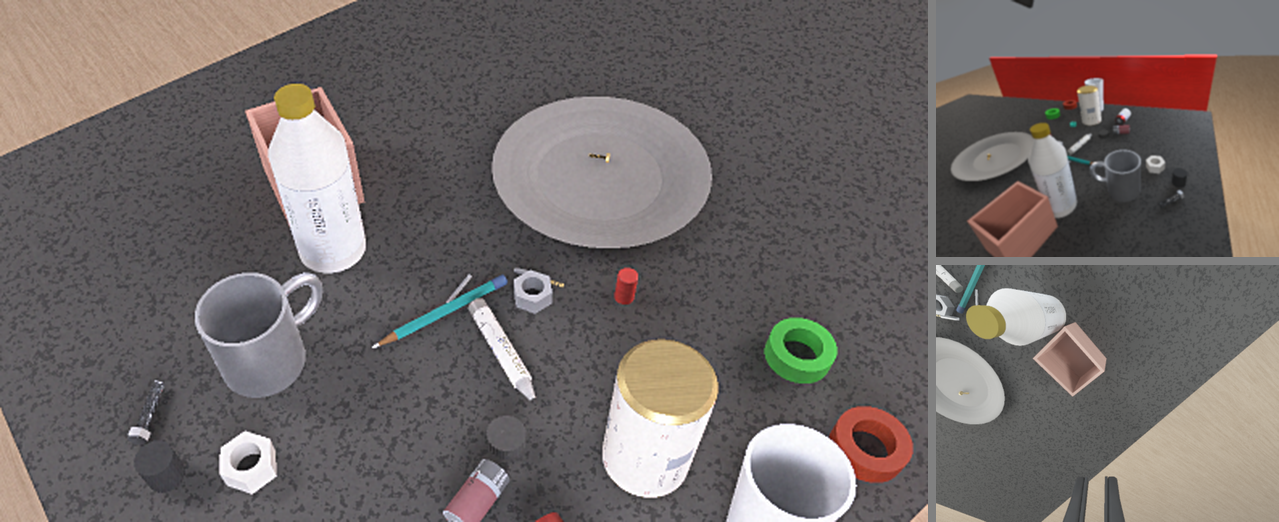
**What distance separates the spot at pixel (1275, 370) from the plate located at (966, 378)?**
About 159.8 cm.

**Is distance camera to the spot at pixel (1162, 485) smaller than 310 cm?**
Yes.

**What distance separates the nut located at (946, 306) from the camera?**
About 30.9 cm.

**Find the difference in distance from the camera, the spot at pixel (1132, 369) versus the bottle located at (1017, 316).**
About 18.5 cm.

